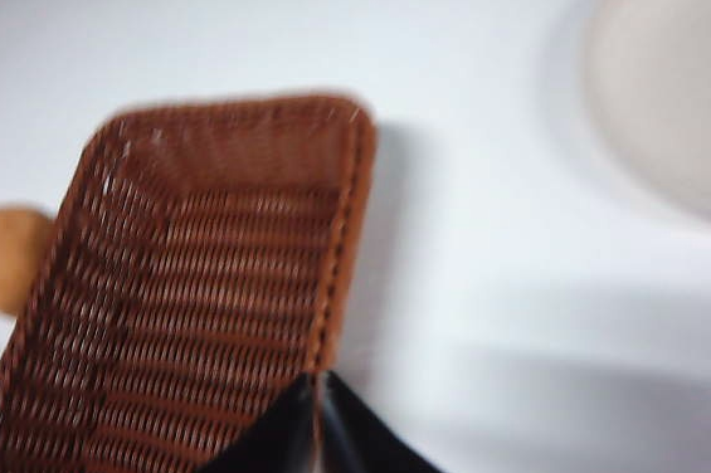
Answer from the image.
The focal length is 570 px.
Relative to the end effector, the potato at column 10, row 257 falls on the left.
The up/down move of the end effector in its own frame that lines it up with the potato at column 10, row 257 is 4.2cm down.
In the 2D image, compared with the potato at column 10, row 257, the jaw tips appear lower.
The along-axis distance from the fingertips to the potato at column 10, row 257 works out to 21.4cm.
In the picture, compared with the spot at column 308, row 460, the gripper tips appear higher.
